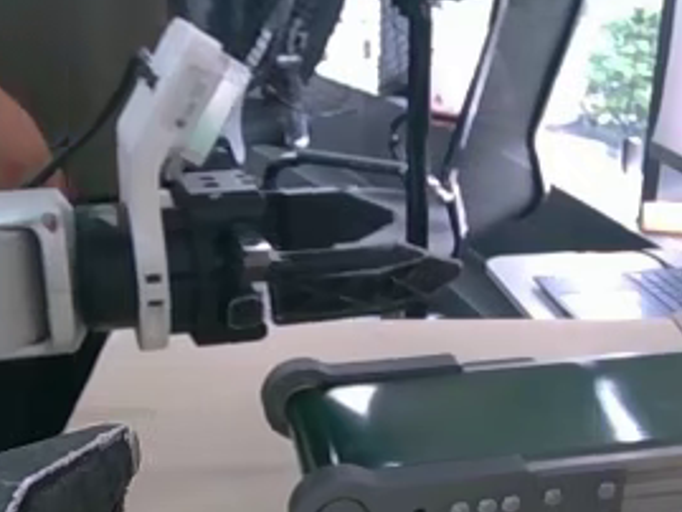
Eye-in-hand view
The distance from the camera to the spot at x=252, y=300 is 38.7 cm.
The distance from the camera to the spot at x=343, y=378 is 45.6 cm.
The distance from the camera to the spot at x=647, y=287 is 107.7 cm.
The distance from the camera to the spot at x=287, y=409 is 45.2 cm.
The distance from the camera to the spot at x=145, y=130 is 36.3 cm.
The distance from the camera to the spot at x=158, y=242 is 37.0 cm.
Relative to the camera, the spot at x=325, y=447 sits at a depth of 40.3 cm.
